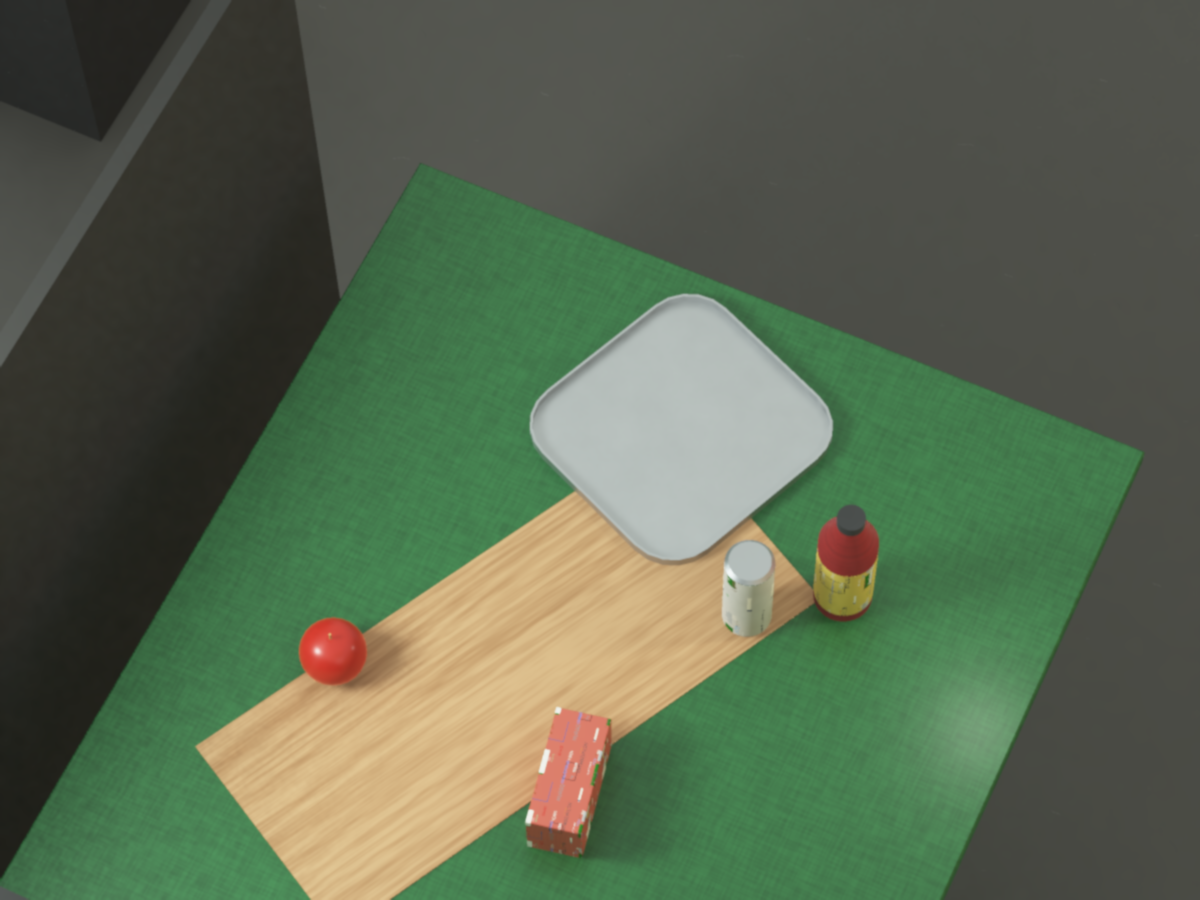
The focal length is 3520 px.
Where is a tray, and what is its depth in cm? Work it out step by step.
Location: (681, 429)
Edge pixels: (588, 503), (772, 353)
Size in pixels = sqrt((772 - 588)**2 + (503 - 353)**2) = 237 px
Actual size ~ 27.5 cm
Depth = focal length * actual size / size in pixels = 3520 * 27.5 / 237 = 408.4 cm
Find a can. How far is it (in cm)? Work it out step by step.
Location: (748, 588)
Edge pixels: (723, 587), (773, 589)
Size in pixels = sqrt((773 - 723)**2 + (589 - 587)**2) = 50 px
Actual size ~ 5.2 cm
Depth = focal length * actual size / size in pixels = 3520 * 5.2 / 50 = 366.1 cm
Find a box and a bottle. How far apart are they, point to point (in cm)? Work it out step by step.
Box: at (569, 782), depth ~ 361.0 cm
Bottle: at (846, 565), depth ~ 365.0 cm
Offset across the image ~ 36.2 cm
Depth offset = 365.0 - 361.0 = 4.0 cm
Distance = sqrt(offset across the image**2 + depth offset**2) = sqrt(36.2**2 + 4.0**2) = 36.4 cm
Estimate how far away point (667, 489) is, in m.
3.839
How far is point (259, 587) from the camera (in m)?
3.794
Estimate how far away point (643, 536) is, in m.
3.812
